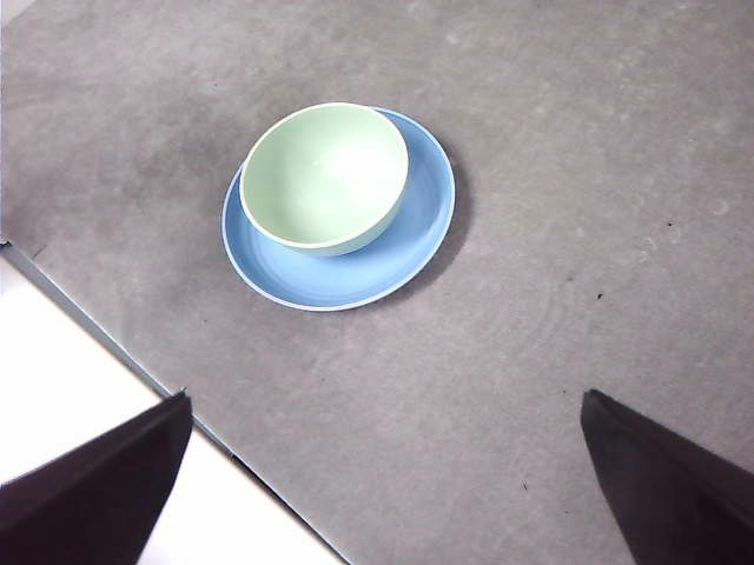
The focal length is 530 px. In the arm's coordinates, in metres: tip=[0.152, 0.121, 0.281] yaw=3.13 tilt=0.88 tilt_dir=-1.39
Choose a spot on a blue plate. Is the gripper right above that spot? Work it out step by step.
Blue plate: pixel (302, 281)
Spot straight below the gripper: (473, 511)
Gap right in the image: about -0.128 m
Gap up in the image: about 0.174 m
Image right, in the arm's axes = (cos(yaw), sin(yaw)) = (cos(3.13), sin(3.13)) = (-1.000, 0.012)
Image up, in the arm's axes = (-sin(yaw), cos(yaw)) = (-0.012, -1.000)
Move = gap right * image right + gap up * image up = -0.128 * (-1.000, 0.012) + 0.174 * (-0.012, -1.000) = (0.126, -0.176) m
Goal = tip + move = (0.152, 0.121) + (0.126, -0.176) = (0.278, -0.055) m
Distance to move = sqrt(0.126^2 + (-0.176)^2) = 0.216 m
Lined up (within 0.02 m)? 0.216 >= 0.02, so no
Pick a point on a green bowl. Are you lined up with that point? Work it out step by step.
Green bowl: pixel (323, 177)
Spot straight below the gripper: (473, 511)
Gap right in the image: about -0.111 m
Gap up in the image: about 0.269 m
Image right, in the arm's axes = (cos(yaw), sin(yaw)) = (cos(3.13), sin(3.13)) = (-1.000, 0.012)
Image up, in the arm's axes = (-sin(yaw), cos(yaw)) = (-0.012, -1.000)
Move = gap right * image right + gap up * image up = -0.111 * (-1.000, 0.012) + 0.269 * (-0.012, -1.000) = (0.108, -0.270) m
Goal = tip + move = (0.152, 0.121) + (0.108, -0.270) = (0.260, -0.149) m
Distance to move = sqrt(0.108^2 + (-0.270)^2) = 0.291 m
Lined up (within 0.02 m)? 0.291 >= 0.02, so no
